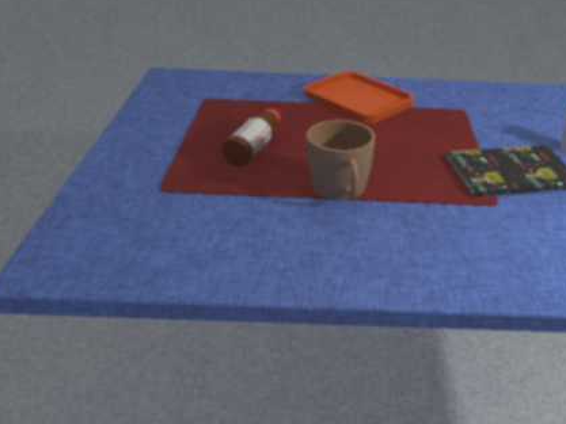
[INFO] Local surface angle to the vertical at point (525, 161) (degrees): 90
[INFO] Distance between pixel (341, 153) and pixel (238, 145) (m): 0.185
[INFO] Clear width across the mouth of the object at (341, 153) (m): 0.088
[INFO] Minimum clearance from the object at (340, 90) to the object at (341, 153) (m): 0.174
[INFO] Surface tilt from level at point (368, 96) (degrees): 0
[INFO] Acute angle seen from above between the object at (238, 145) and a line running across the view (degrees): 67
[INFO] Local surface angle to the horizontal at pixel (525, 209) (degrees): 0
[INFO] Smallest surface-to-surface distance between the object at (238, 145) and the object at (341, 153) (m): 0.098
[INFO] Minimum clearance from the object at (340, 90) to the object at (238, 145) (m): 0.128
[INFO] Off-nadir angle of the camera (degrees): 55
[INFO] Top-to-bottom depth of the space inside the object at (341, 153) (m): 0.082
